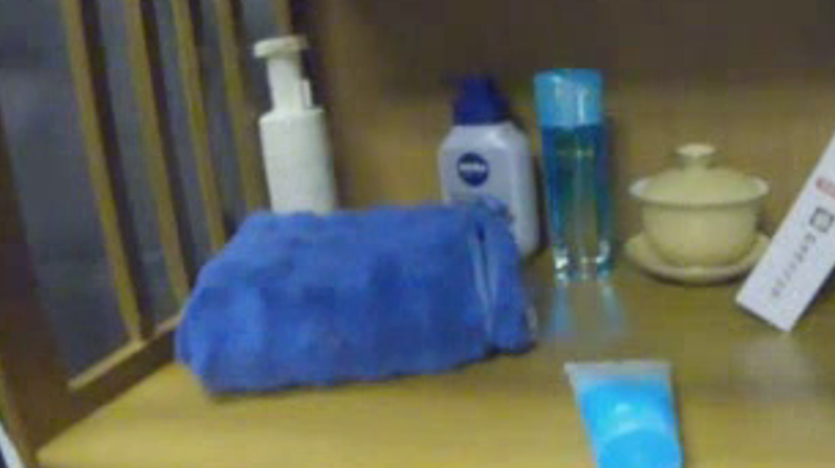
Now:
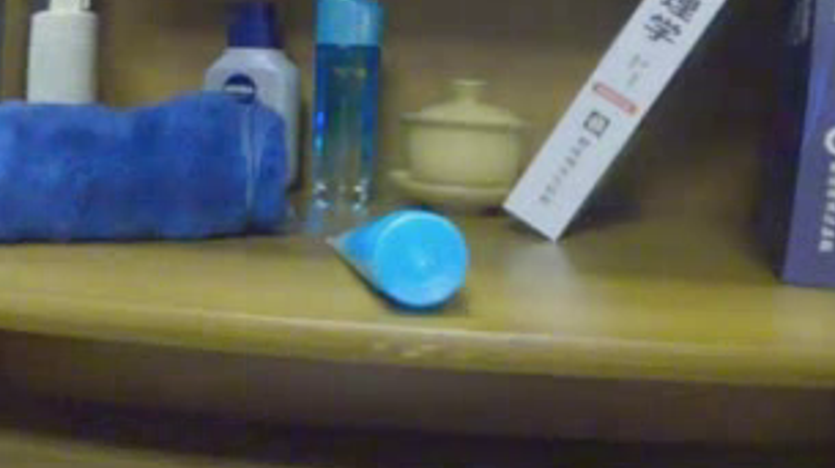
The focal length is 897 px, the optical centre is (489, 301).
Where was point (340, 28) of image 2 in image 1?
[563, 110]
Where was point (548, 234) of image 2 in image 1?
[782, 326]
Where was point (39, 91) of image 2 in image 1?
[282, 197]
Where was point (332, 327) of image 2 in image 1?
out of view
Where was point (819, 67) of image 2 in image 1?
out of view
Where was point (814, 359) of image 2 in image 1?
out of view
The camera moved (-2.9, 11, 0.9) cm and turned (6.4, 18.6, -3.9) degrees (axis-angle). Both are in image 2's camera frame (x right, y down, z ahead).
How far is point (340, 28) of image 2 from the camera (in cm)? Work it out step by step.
Same point in image 1: (563, 110)
Lens distortion: too large to triangulate
Depth ≈ 50.2 cm
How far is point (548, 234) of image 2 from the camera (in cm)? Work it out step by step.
Same point in image 1: (782, 326)
Lens distortion: too large to triangulate
Depth ≈ 44.9 cm
